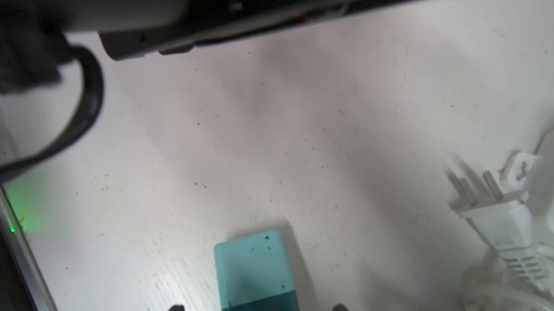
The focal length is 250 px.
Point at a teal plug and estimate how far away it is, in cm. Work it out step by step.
Location: (251, 269)
Opposite edges: (218, 290), (291, 273)
Apparent size = √((291 - 218)² + (290 - 273)²) = 75 px
Real size ≈ 4.0 cm
Distance from the camera = focal length × real size / apparent size = 250 × 4.0 / 75 = 13.3 cm
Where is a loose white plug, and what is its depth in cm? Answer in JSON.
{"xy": [492, 204], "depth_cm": 13.8}
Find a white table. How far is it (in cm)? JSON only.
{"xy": [288, 132], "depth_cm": 17.9}
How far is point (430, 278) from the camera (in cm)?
15.1
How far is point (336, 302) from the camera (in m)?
0.150
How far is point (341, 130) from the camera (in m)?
0.178
